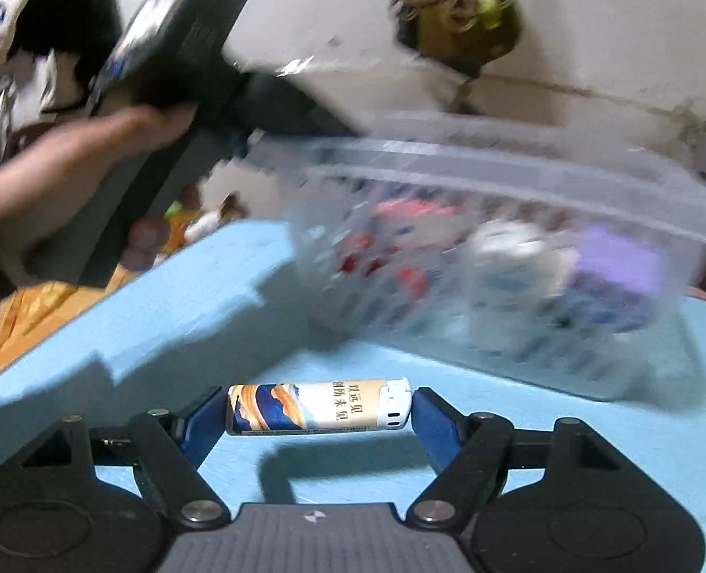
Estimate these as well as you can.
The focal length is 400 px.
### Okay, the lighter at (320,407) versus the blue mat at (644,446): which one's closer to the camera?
The lighter

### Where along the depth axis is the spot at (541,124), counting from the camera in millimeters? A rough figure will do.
Around 934 mm

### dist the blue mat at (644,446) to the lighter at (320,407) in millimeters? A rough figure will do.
Around 193 mm

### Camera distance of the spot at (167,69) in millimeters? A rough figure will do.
Around 143 mm

